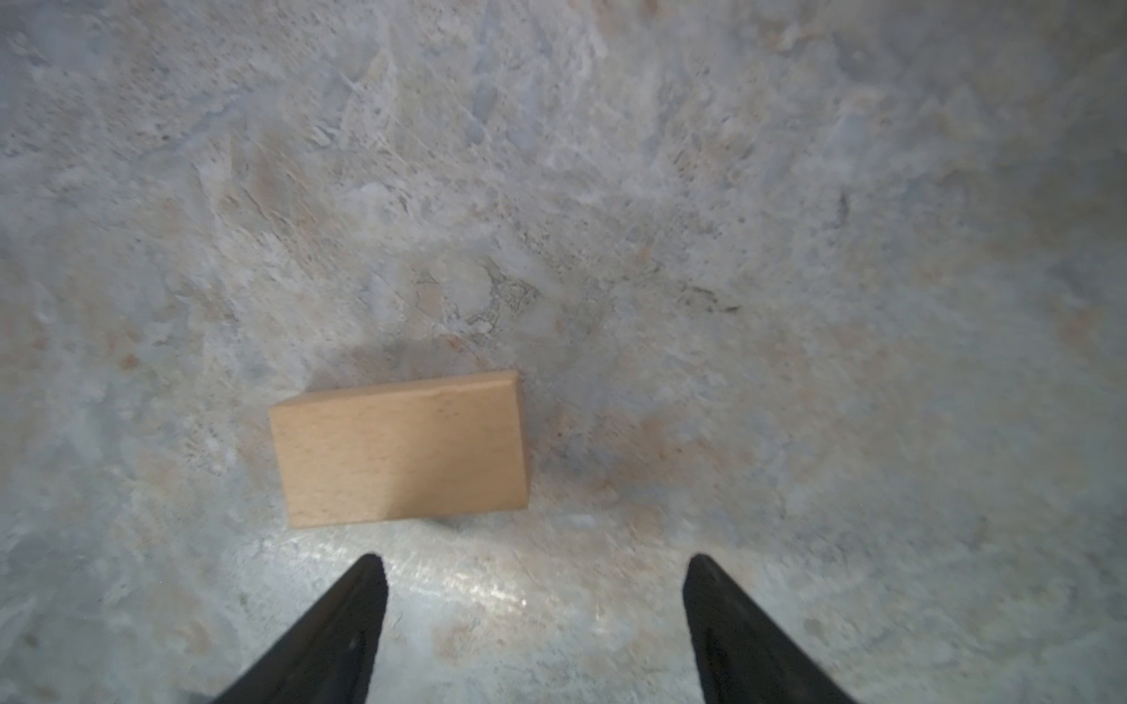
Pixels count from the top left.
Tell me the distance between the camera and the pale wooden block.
0.095 meters

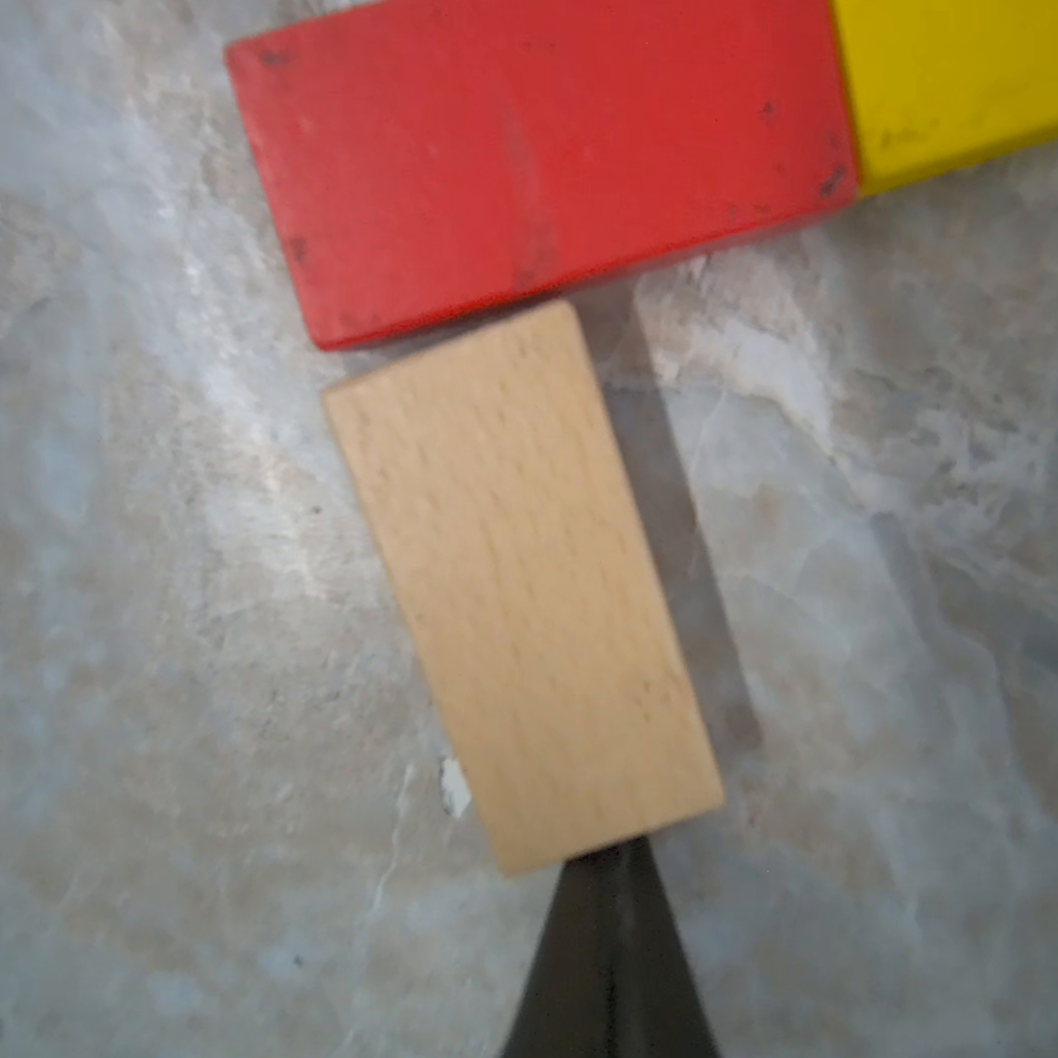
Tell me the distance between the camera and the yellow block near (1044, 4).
0.069 meters

